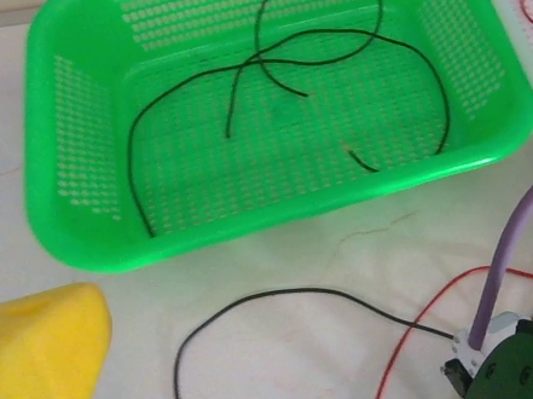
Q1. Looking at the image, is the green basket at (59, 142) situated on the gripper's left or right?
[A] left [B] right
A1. [A]

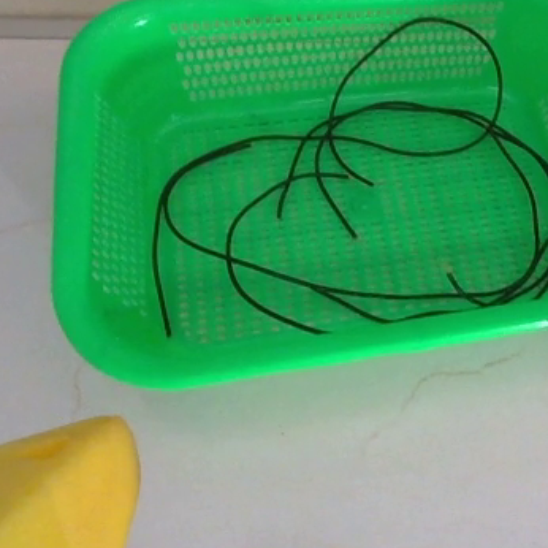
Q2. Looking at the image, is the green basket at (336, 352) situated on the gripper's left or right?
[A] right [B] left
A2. [B]

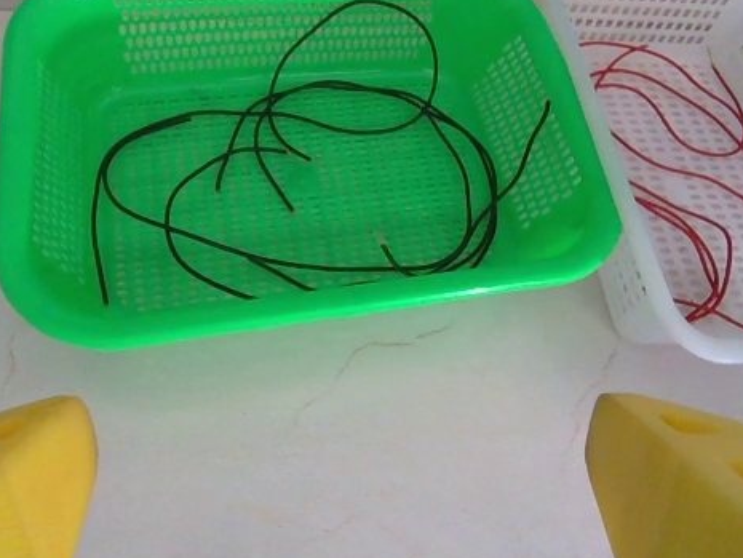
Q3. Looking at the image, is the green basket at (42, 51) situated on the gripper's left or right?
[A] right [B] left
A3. [B]

